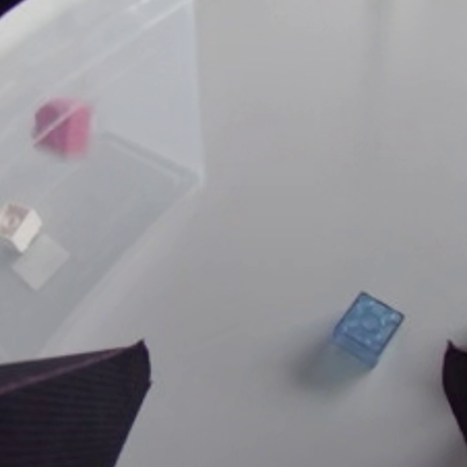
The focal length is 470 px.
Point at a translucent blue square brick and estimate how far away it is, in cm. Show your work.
Pixel: (370, 321)
Opposite edges: (351, 351), (382, 302)
Span in the image = sqrt((382 - 351)^2 + (351 - 302)^2) = 58 px
Actual span: about 3.5 cm
Distance = focal length * actual span / span in the image = 470 * 3.5 / 58 = 28.4 cm
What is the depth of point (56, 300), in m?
0.306
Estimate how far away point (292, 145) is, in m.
0.388
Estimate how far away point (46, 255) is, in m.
0.330
